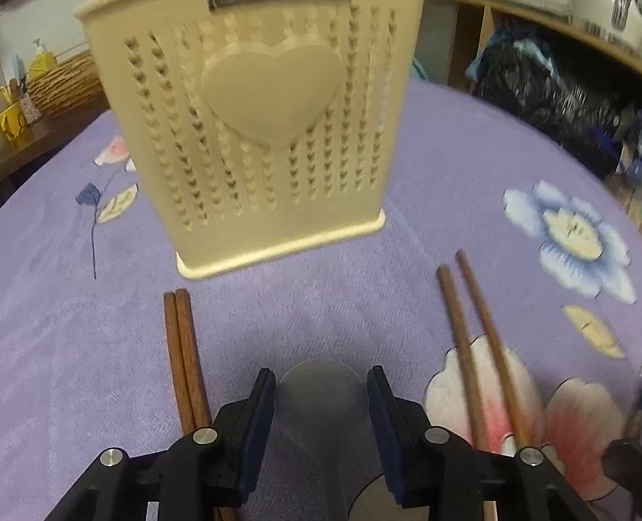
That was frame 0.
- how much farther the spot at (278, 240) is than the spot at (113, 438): 7.2 centimeters
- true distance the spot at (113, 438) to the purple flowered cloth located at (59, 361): 6.5 centimeters
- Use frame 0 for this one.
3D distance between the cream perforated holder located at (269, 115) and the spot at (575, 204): 28.7 centimeters
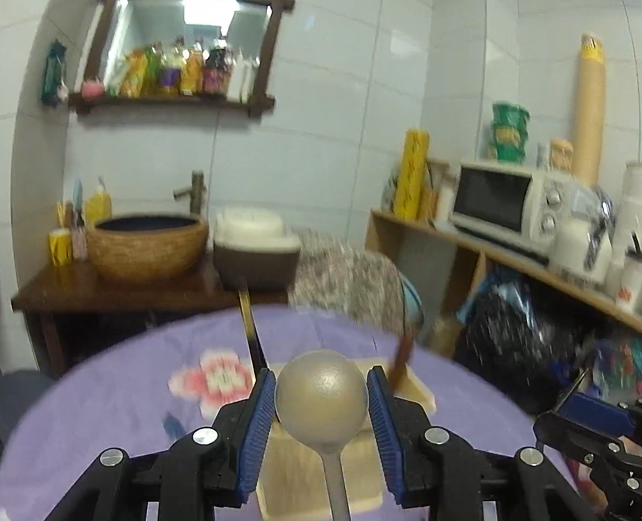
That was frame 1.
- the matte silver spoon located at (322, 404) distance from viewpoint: 10.8 centimeters
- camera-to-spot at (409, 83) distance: 128.5 centimeters
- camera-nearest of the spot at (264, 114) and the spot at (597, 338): the spot at (597, 338)
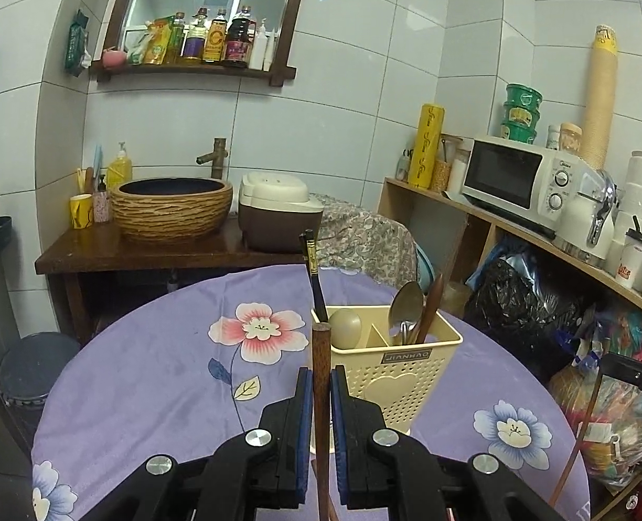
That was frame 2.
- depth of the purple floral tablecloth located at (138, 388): 33.4 centimeters
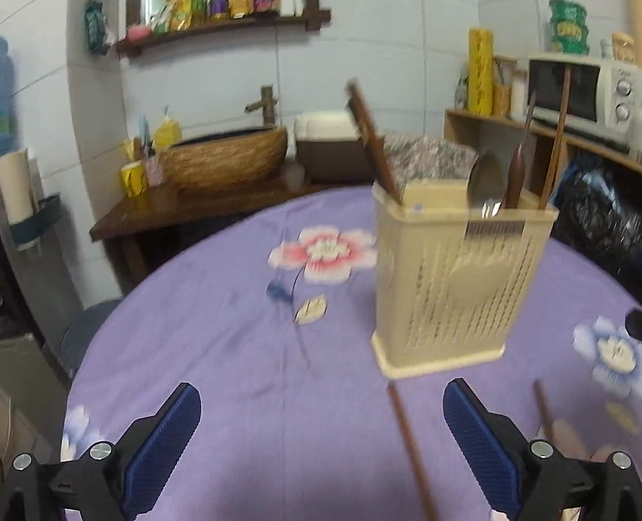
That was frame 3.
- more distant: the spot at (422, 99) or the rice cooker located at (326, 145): the spot at (422, 99)
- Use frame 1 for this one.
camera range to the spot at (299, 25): 103.8 centimeters
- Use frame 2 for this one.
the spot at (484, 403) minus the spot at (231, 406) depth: 6.1 centimeters
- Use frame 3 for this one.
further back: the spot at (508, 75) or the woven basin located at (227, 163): the spot at (508, 75)
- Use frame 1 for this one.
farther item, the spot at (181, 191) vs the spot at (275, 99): the spot at (275, 99)
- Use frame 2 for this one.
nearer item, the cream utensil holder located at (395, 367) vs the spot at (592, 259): the cream utensil holder located at (395, 367)
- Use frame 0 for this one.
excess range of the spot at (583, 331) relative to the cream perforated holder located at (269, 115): 2.4 centimeters
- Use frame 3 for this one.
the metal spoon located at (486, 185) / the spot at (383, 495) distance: 25.6 centimeters
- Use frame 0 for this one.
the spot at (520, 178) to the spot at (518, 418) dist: 22.6 centimeters
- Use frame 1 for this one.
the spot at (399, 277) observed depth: 99.7 centimeters
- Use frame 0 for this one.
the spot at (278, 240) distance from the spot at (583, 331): 19.7 centimeters
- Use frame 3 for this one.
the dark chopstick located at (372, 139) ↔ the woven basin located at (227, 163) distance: 64.8 centimeters
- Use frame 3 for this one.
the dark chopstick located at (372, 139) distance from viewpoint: 18.0 centimeters
